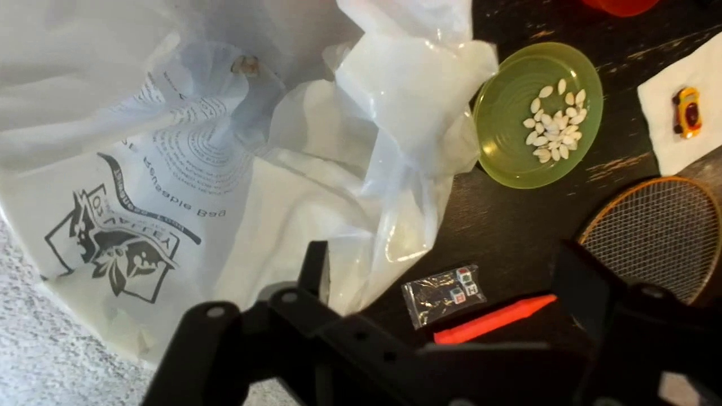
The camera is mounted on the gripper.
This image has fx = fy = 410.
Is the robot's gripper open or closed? The gripper is open.
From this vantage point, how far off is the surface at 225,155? About 34.6 cm
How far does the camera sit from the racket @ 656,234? About 66.9 cm
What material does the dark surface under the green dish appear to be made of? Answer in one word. Wood
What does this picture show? A black gripper is over a dark wooden surface with a large white plastic bag, a green dish of pale seeds, a small racket, a red marker-like object, a small dark packet and a yellow toy car on a white napkin.
